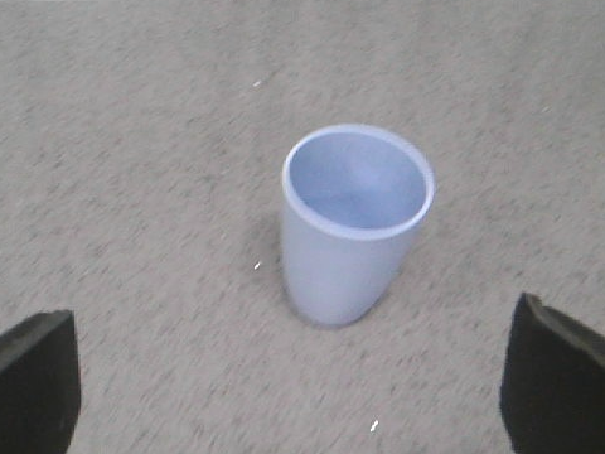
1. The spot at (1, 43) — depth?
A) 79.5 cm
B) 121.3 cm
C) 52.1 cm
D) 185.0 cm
C
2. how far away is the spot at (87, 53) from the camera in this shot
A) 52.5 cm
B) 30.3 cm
A
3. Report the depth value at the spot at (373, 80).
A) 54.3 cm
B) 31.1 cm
A
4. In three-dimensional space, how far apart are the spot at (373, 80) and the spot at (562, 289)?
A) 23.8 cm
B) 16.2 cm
A
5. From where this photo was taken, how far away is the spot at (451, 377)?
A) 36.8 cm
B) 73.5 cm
A
